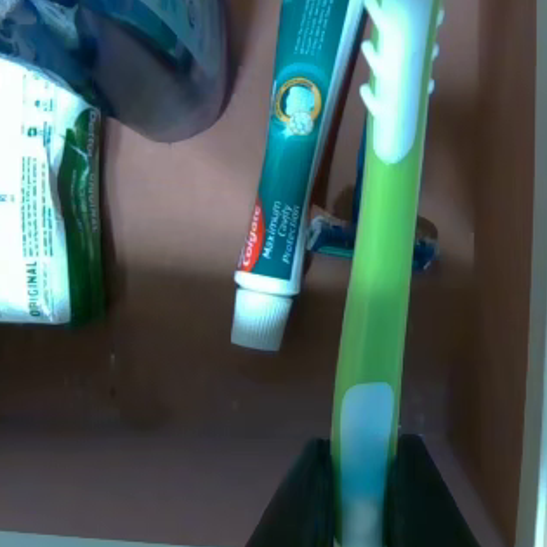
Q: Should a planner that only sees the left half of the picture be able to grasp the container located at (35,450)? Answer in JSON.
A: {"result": "yes"}
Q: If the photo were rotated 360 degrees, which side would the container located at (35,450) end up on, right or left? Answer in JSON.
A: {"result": "left"}
